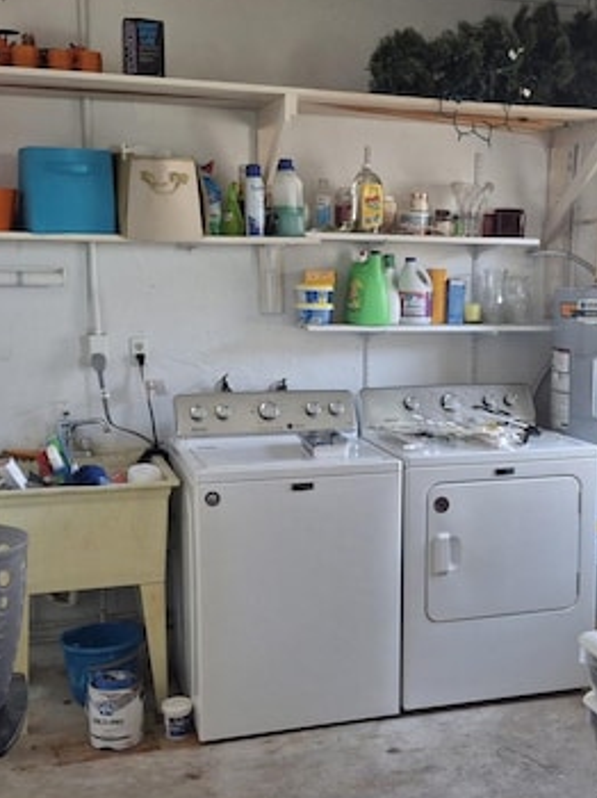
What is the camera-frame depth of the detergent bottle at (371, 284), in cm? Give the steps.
Opposite edges: (368, 250), (368, 327)
Physical size across the line of sight ≈ 28.0 cm
Apparent size = 327 − 250 = 77 px
Focal length ≈ 1020 px
Depth = focal length × physical size / apparent size = 1020 × 28.0 / 77 = 370.9 cm
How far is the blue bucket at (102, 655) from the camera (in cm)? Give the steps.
Opposite edges: (84, 624), (84, 706)
Physical size across the line of sight ≈ 27.5 cm
Apparent size = 706 − 624 = 82 px
Depth = focal length × physical size / apparent size = 1020 × 27.5 / 82 = 342.1 cm
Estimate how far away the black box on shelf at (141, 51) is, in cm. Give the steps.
Opposite edges: (143, 17), (143, 76)
Physical size across the line of sight ≈ 19.1 cm
Apparent size = 76 − 17 = 59 px
Depth = focal length × physical size / apparent size = 1020 × 19.1 / 59 = 330.2 cm
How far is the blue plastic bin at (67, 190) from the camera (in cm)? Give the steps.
Opposite edges: (18, 190), (116, 190)
Physical size across the line of sight ≈ 32.1 cm
Apparent size = 116 − 18 = 98 px
Depth = focal length × physical size / apparent size = 1020 × 32.1 / 98 = 334.1 cm
